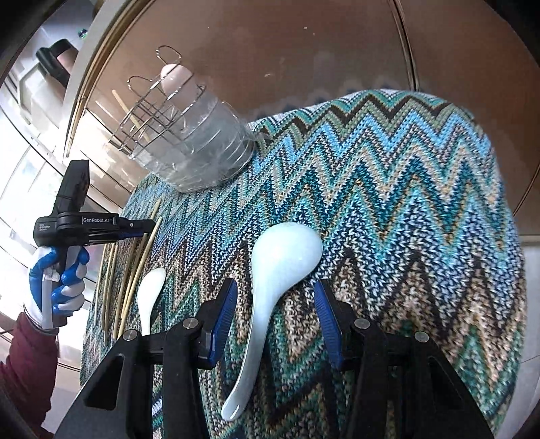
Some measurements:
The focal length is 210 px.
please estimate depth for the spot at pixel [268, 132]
Around 23.9 cm

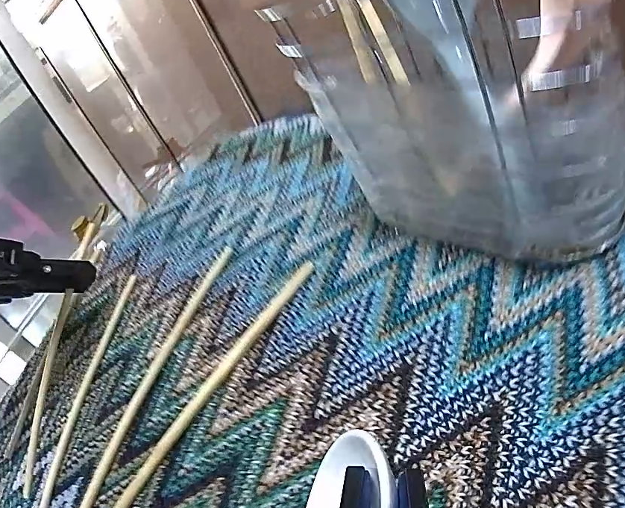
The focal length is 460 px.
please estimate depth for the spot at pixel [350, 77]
Around 18.3 cm

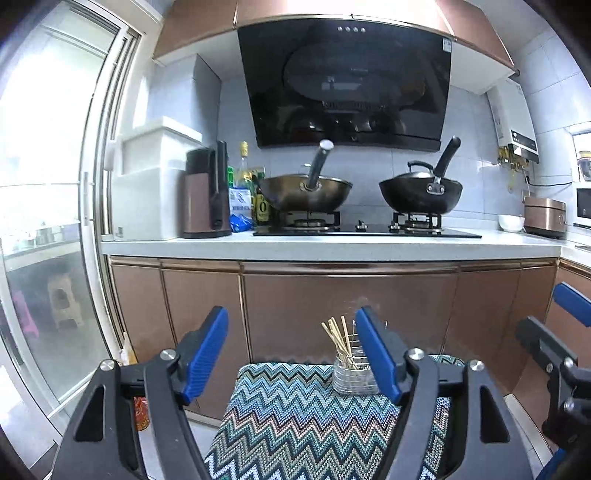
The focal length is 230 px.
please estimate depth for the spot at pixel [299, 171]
Around 104.6 cm

